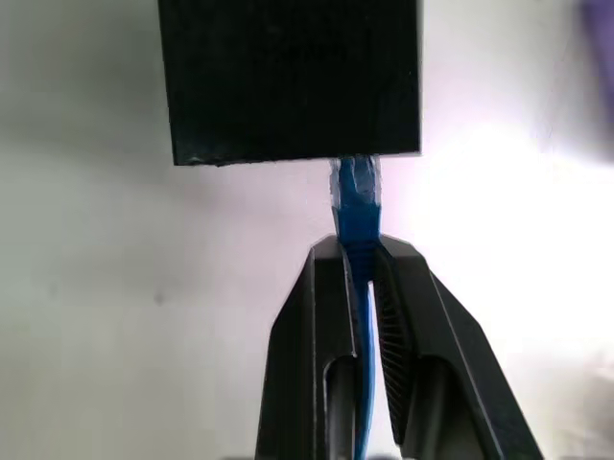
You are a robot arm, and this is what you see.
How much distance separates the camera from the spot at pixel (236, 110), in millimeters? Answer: Roughly 64 mm.
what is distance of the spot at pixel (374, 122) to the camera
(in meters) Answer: The spot at pixel (374, 122) sits about 0.07 m away.
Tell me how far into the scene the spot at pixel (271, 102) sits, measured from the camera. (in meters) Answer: It's roughly 0.06 m from the lens.
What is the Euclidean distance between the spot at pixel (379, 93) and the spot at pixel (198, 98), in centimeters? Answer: ~3 cm
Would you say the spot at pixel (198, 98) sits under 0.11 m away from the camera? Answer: Yes
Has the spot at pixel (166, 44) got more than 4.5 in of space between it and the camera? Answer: No
